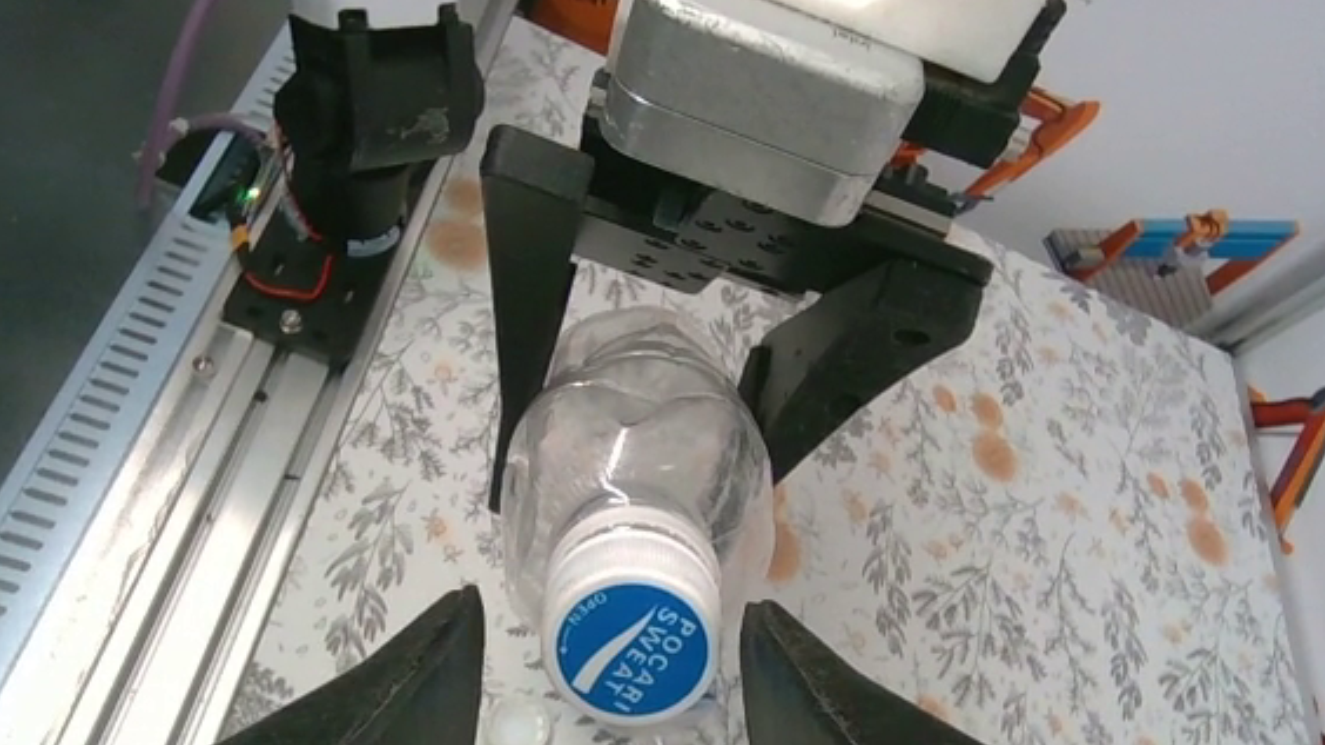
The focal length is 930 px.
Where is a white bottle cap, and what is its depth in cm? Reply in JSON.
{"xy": [630, 628], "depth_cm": 14.7}
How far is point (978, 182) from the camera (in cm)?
82.0
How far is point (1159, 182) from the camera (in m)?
0.787
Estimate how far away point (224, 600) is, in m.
0.433
